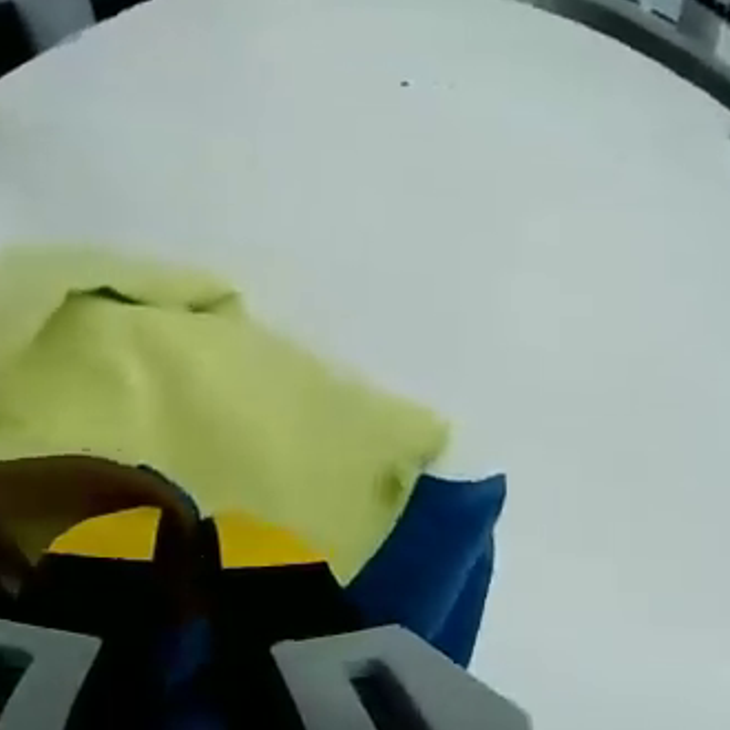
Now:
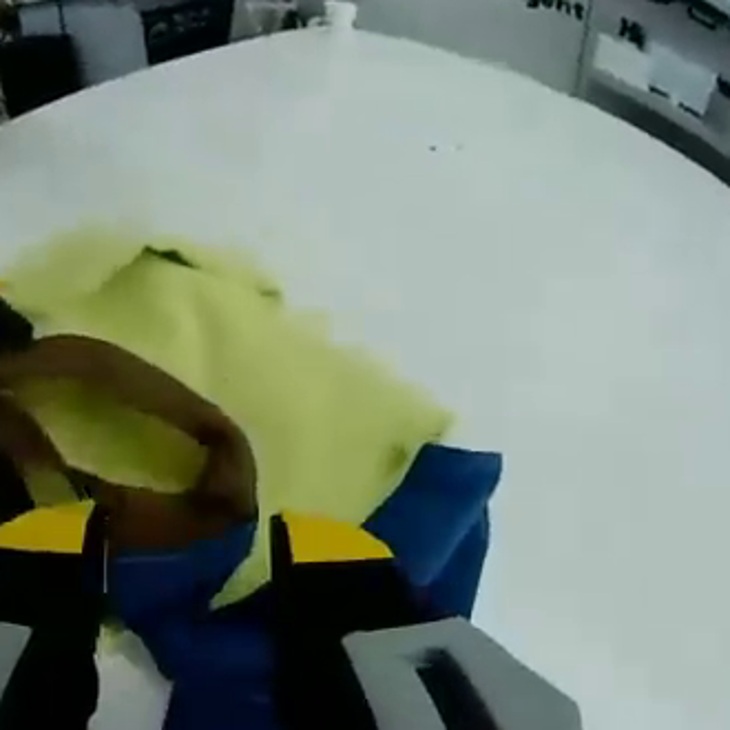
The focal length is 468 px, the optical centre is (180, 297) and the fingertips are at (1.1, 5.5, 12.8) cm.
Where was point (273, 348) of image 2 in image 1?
[237, 378]
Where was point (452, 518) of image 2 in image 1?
[455, 554]
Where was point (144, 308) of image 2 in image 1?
[85, 358]
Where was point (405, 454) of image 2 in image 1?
[401, 485]
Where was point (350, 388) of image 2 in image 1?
[331, 415]
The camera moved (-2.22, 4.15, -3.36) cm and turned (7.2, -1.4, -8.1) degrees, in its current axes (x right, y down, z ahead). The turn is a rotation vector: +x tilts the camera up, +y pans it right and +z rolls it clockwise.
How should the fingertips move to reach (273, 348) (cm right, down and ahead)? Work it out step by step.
Same point in image 1: (237, 378)
Lens distortion: small
Without the rotation = (237, 378) rotated by (-7.2, 1.4, 8.1) degrees = (234, 449)
Disparity in y = 449 - 348 = 101 px
Pixels from centre = 449 - 297 = 152 px
Depth = (focal length * move down - pixels from centre * move ahead) / disparity = (468 * 4.15 - 152 * (-3.36)) / 101 = (1942.2 - (-510.72)) / 101 = 2452.92 / 101 = 24.3 cm
Right of the camera = (x - centre x) * depth / focal length = (273 - 180) * 24.3 / 468 = 4.8 cm
Down from the camera = (y - centre y) * depth / focal length = (348 - 297) * 24.3 / 468 = 2.6 cm
Offset = (right, down, depth) - fingertips = (4.8, 2.6, 24.3) - (1.1, 5.5, 12.8) = (3.7, -2.9, 11.5) cm
Would the fingertips close on that exact spot? no
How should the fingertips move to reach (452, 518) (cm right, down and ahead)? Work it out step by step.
Same point in image 1: (455, 554)
Lens distortion: too large to triangulate
Depth by eye: about 14.7 cm
Right of the camera: about 10.7 cm
Down from the camera: about 8.7 cm
Offset = (right, down, depth) - fingertips = (10.7, 8.7, 14.7) - (1.1, 5.5, 12.8) = (9.6, 3.2, 1.9) cm
Would the fingertips close on that exact spot? no
